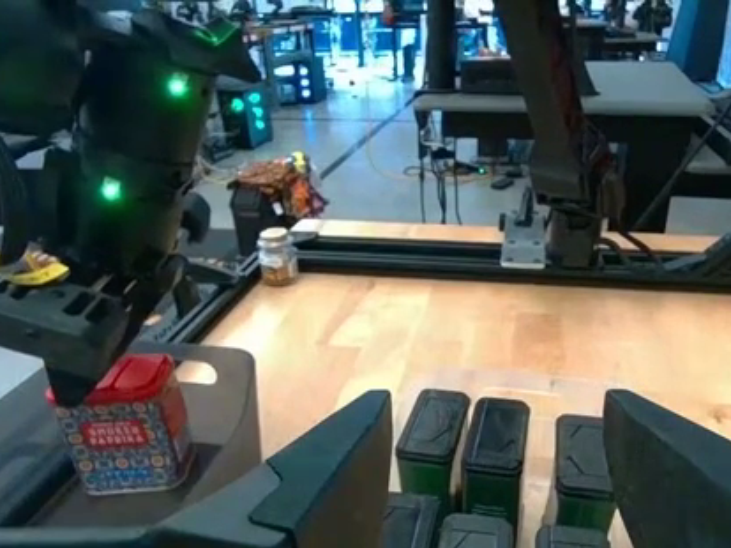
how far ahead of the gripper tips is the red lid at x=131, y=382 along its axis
It's 22.3 centimetres.
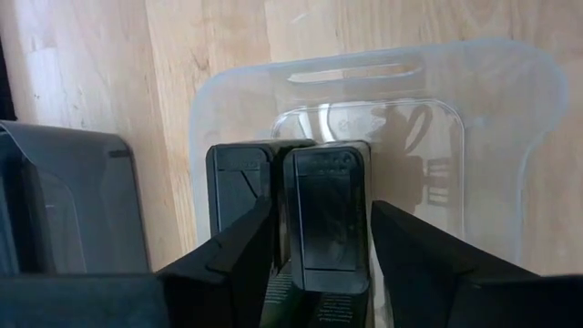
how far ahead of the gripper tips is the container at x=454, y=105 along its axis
It's 7.7 centimetres.
